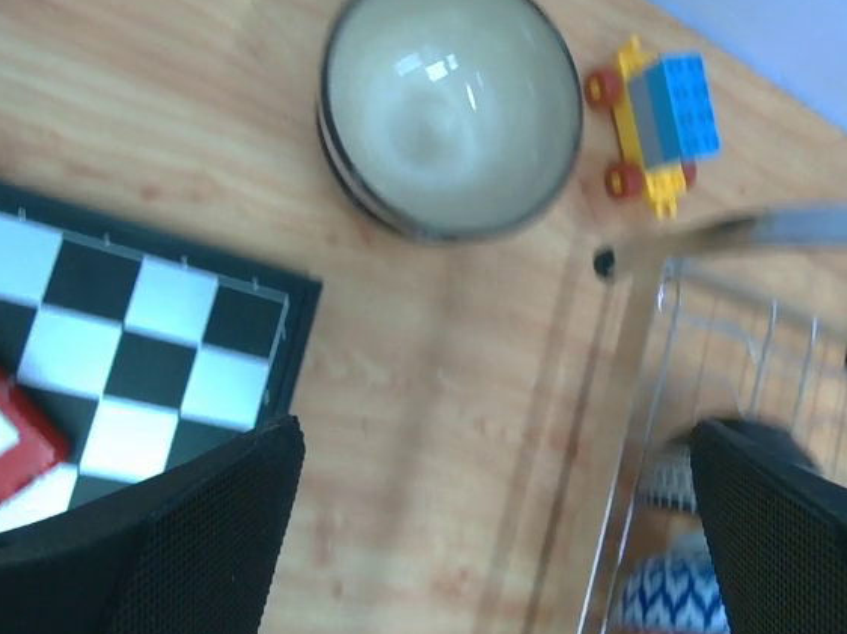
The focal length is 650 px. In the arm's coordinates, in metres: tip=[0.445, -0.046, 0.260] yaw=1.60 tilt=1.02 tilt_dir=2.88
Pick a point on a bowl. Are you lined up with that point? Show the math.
Bowl: pixel (451, 97)
Spot straight below the gripper: (315, 411)
Offset right in the picture ≈ 0.056 m
Offset up in the picture ≈ 0.172 m
Picture right, in the arm's axes = (cos(yaw), sin(yaw)) = (cos(1.60), sin(1.60)) = (-0.029, 1.000)
Picture up, in the arm's axes = (-sin(yaw), cos(yaw)) = (-1.000, -0.029)
Move = offset right × picture right + offset up × picture up = 0.056 × (-0.029, 1.000) + 0.172 × (-1.000, -0.029) = (-0.174, 0.051) m
Target = tip + move = (0.445, -0.046) + (-0.174, 0.051) = (0.271, 0.005) m
Length of the move = √((-0.174)² + 0.051²) = 0.181 m
Lined up (within 0.02 m)? 0.181 ≥ 0.02, so no
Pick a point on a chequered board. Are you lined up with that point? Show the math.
Chequered board: pixel (145, 330)
Spot straight below the gripper: (315, 411)
Offset right in the picture ≈ -0.087 m
Offset up in the picture ≈ 0.039 m
Picture right, in the arm's axes = (cos(yaw), sin(yaw)) = (cos(1.60), sin(1.60)) = (-0.029, 1.000)
Picture up, in the arm's axes = (-sin(yaw), cos(yaw)) = (-1.000, -0.029)
Move = offset right × picture right + offset up × picture up = -0.087 × (-0.029, 1.000) + 0.039 × (-1.000, -0.029) = (-0.036, -0.088) m
Target = tip + move = (0.445, -0.046) + (-0.036, -0.088) = (0.409, -0.134) m
Length of the move = √((-0.036)² + (-0.088)²) = 0.095 m
Lined up (within 0.02 m)? 0.095 ≥ 0.02, so no
